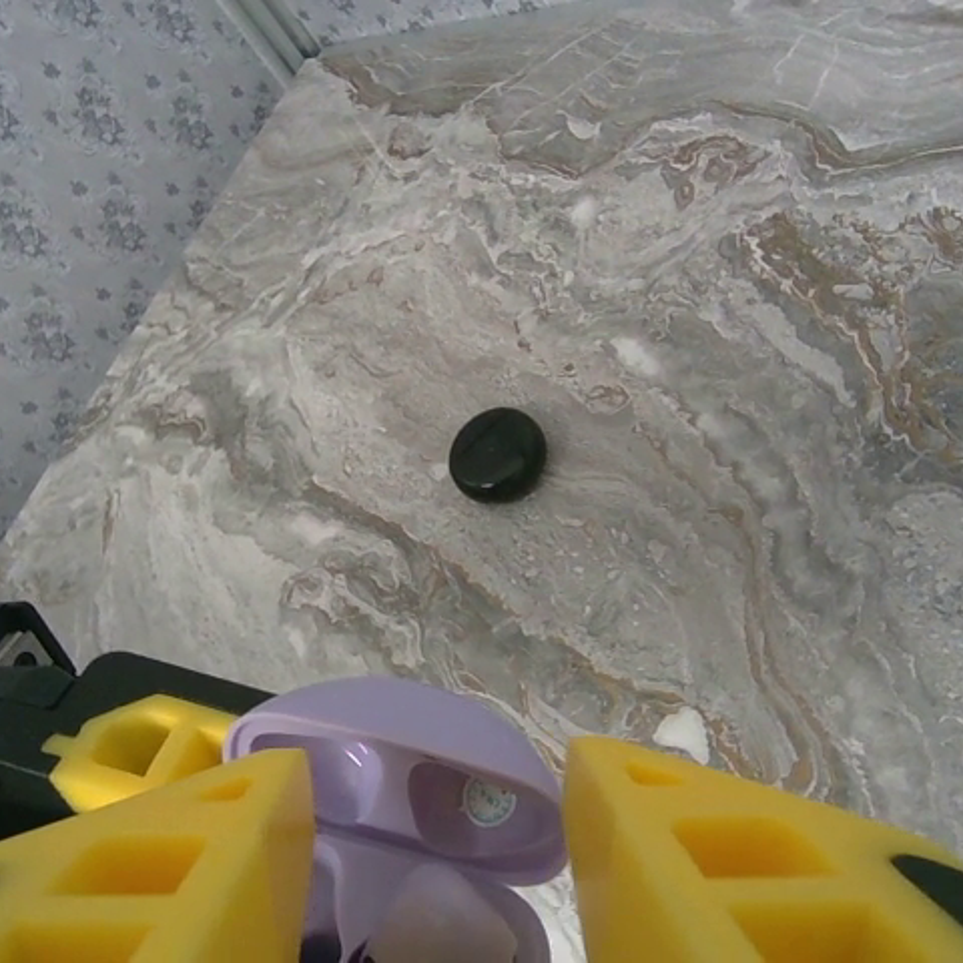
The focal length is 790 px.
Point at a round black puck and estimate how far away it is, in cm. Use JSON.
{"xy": [496, 452], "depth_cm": 37.3}
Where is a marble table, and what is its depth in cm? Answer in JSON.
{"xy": [747, 402], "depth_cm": 34.2}
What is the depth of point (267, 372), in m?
0.526
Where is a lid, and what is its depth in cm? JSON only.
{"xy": [426, 771], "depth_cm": 10.0}
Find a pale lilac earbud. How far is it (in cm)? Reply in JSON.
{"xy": [444, 929], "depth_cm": 9.5}
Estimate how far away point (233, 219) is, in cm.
64.3
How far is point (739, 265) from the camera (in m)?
0.375
